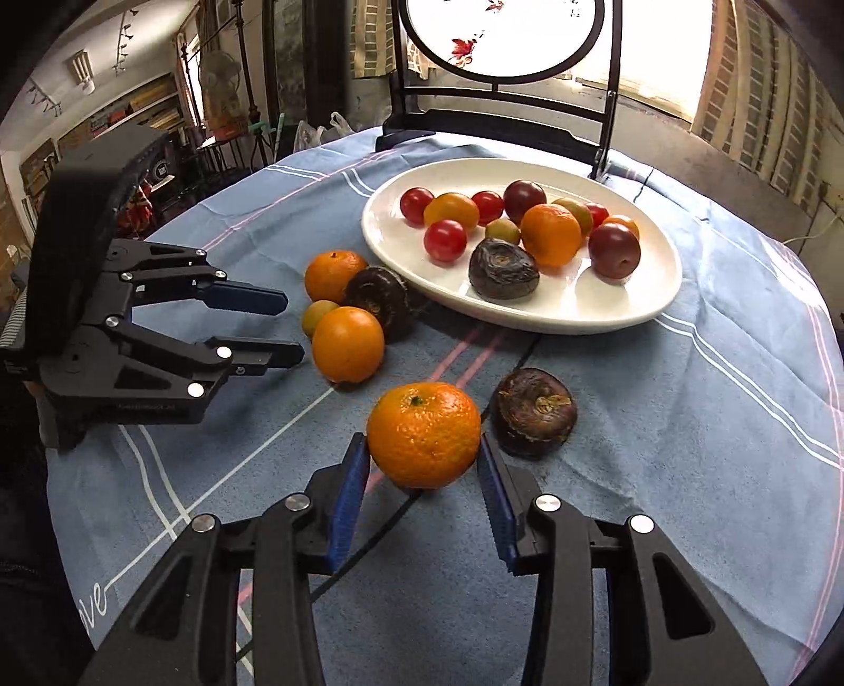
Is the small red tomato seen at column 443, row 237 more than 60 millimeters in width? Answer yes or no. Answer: No.
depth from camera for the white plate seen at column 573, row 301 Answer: 19.5 centimeters.
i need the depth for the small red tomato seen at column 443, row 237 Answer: 20.6 centimeters.
